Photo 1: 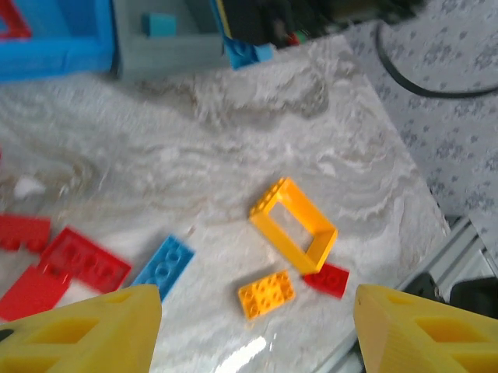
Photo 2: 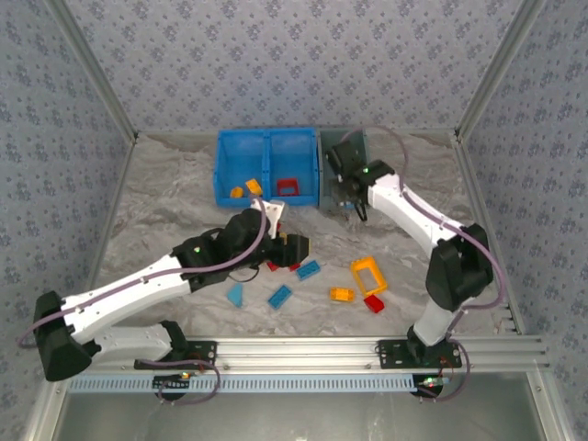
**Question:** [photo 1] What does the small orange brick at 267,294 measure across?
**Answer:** Approx. 33 mm.

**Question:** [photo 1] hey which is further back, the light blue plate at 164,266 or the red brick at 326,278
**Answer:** The red brick.

